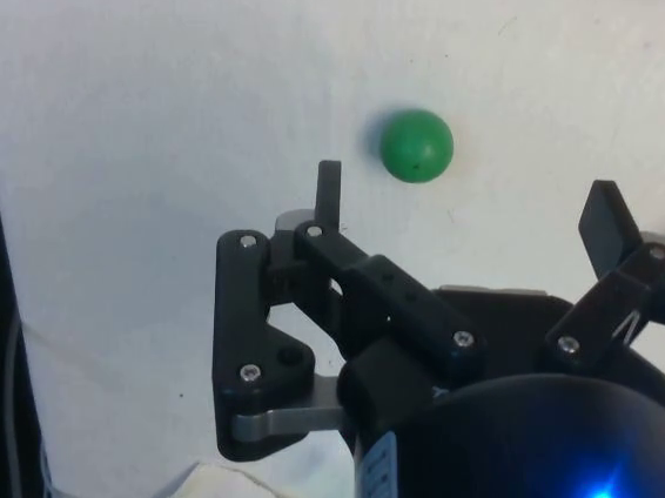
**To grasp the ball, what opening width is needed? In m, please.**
0.043

